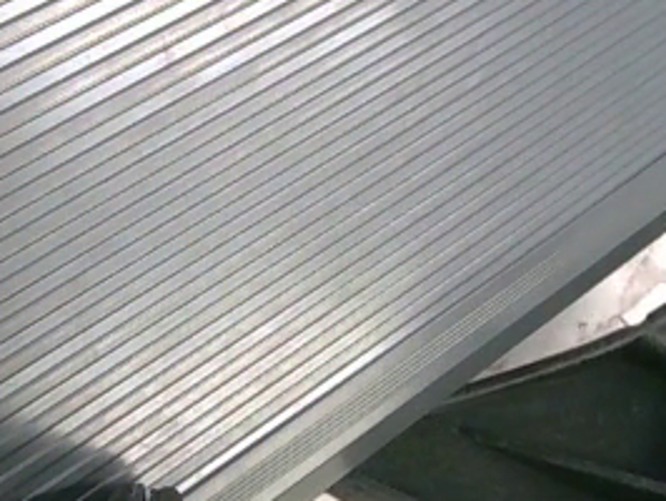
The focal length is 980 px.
Seen from the camera, which is farther off, pixel (x=431, y=241) or pixel (x=153, y=246)? Pixel (x=431, y=241).
how about pixel (x=519, y=121), is it farther than 3.1 inches from the camera Yep.
What's the distance from my viewpoint to pixel (x=421, y=289)? 6.9 inches.
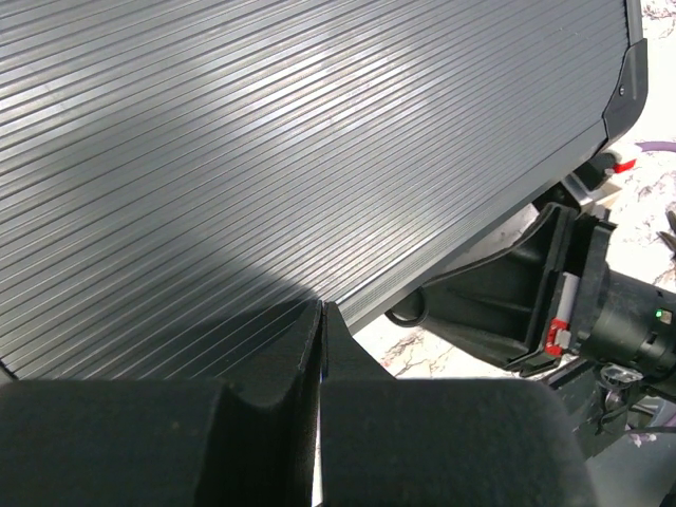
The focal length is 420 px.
Seen from the camera, which is farther off, pixel (x=86, y=298) or pixel (x=620, y=318)? Pixel (x=620, y=318).
how about pixel (x=115, y=21), is it farther than 10 inches from the camera Nope.
What's the distance from my viewpoint to pixel (x=308, y=324)? 4.6 inches.
